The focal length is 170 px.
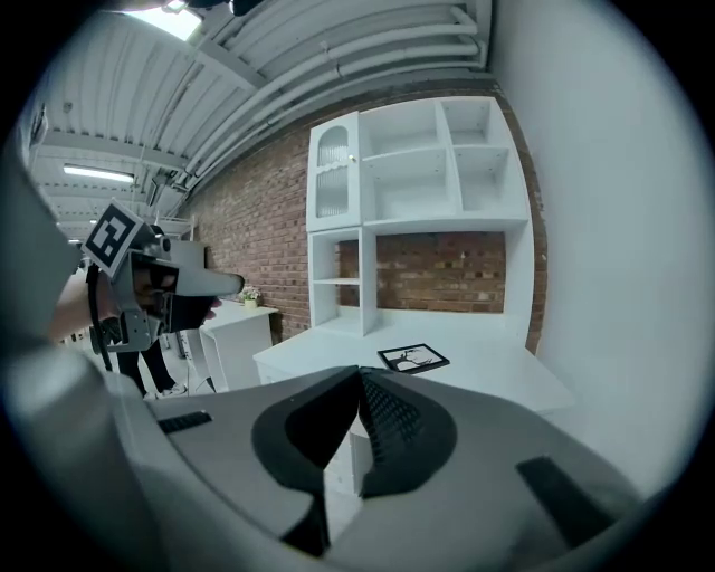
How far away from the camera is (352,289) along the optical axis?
3.641 feet

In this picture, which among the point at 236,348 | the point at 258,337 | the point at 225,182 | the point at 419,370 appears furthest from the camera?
the point at 225,182

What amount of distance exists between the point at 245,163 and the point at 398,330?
2324 millimetres

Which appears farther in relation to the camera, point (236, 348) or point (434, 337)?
point (236, 348)

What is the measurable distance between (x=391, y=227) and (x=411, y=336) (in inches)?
20.30

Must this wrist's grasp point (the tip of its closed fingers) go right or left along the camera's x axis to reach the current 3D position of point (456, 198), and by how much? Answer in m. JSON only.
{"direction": "right", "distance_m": 0.399}

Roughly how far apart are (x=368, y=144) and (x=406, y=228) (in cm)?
53.0

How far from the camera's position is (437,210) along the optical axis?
807mm

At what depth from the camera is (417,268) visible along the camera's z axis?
94.8 cm

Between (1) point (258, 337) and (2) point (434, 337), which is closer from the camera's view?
(2) point (434, 337)

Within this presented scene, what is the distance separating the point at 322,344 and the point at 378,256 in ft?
2.02

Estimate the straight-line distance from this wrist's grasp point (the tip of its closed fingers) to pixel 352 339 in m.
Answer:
0.66

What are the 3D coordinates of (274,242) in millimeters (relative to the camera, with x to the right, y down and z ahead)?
(-725, -336, 1359)

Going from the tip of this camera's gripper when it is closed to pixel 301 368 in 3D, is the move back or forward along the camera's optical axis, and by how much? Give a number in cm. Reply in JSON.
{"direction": "forward", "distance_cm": 39.3}

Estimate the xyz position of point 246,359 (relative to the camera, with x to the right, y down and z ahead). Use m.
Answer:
(-0.806, 0.562, 1.027)

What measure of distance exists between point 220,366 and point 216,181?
8.043 ft

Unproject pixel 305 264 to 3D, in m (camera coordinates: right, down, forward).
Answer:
(-0.395, -0.133, 1.243)

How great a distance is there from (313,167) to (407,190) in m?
0.53

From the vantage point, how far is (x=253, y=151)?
145.4 cm

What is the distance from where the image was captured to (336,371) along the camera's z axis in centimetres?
9.7

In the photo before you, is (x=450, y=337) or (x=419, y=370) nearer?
(x=419, y=370)

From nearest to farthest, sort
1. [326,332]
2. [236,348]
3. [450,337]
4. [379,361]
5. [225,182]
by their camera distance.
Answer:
1. [379,361]
2. [450,337]
3. [326,332]
4. [236,348]
5. [225,182]

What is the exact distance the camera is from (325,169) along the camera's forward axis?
2.488ft

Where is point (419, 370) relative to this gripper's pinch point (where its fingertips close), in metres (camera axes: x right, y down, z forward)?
(0.197, 0.220, 0.360)

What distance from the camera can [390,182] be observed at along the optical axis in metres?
0.89

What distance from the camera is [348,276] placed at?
111.5 cm

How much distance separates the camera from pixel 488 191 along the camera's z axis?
686 millimetres
